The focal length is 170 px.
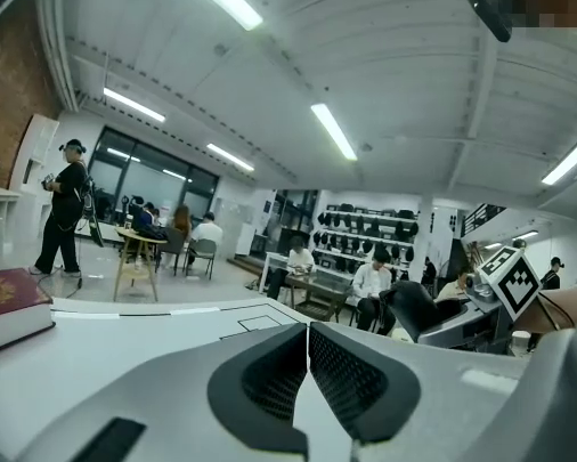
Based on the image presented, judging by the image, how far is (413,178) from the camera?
9.565ft

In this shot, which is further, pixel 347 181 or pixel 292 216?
pixel 292 216

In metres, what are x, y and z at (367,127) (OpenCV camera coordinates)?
(1.101, -1.510, 2.096)

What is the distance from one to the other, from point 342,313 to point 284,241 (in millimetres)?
1613

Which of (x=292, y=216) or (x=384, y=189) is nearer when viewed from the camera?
(x=384, y=189)

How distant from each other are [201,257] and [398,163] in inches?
154.87

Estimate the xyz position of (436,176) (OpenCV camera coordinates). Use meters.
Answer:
(2.765, -1.071, 2.498)

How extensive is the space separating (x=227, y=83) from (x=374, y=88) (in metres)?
1.895

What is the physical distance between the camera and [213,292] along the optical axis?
252.4cm

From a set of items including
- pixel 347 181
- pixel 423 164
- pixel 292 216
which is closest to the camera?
pixel 423 164

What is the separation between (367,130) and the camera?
2.159 metres

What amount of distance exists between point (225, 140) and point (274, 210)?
8.183 feet

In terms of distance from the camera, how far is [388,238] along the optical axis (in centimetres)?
274.5

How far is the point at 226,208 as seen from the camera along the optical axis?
4.980m

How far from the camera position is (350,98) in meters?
1.715

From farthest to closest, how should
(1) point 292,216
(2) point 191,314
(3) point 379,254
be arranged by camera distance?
(1) point 292,216
(3) point 379,254
(2) point 191,314

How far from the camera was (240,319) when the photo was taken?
1.330ft

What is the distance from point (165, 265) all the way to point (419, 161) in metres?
4.928

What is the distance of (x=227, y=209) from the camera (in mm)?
5012

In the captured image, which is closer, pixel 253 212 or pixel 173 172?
pixel 173 172

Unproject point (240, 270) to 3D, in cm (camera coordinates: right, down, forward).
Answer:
(-126.4, 102.6, 437.6)

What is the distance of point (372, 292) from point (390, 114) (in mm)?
2277

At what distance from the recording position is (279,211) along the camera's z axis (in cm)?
517.7
